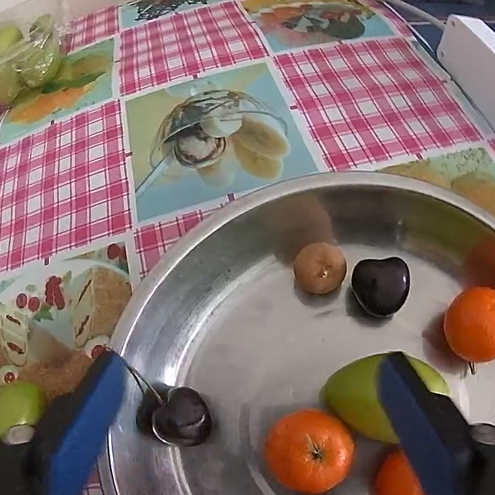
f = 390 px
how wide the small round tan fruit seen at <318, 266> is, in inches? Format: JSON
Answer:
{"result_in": 1.0}
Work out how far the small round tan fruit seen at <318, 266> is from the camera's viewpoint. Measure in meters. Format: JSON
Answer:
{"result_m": 0.179}
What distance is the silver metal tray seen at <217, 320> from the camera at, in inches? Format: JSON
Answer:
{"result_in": 7.6}
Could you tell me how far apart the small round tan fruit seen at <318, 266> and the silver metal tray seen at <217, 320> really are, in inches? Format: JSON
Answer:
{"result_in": 2.3}
